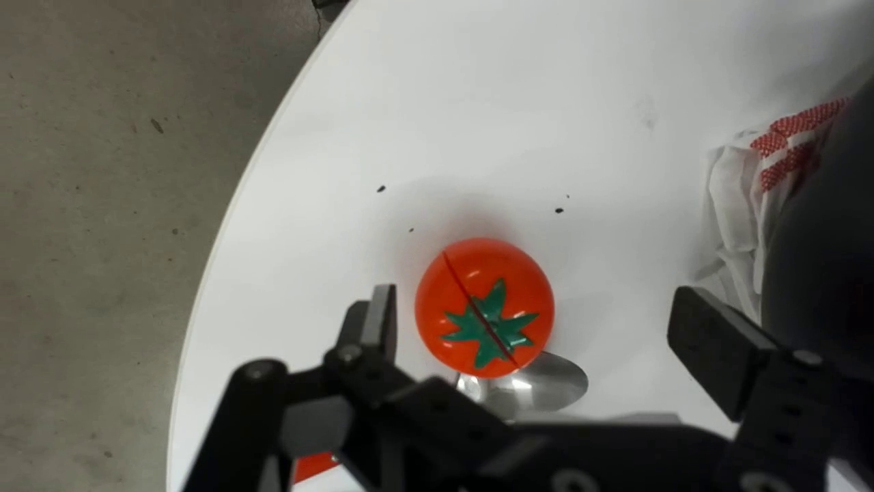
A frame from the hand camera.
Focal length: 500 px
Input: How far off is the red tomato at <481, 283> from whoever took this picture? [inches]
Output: 7.4 in.
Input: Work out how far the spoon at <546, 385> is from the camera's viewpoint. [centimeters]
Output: 22.7 cm.
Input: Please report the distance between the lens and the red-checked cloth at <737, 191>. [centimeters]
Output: 22.0 cm.
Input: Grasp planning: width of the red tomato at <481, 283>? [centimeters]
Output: 5.5 cm.
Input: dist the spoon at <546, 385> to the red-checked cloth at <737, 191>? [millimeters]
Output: 120 mm.
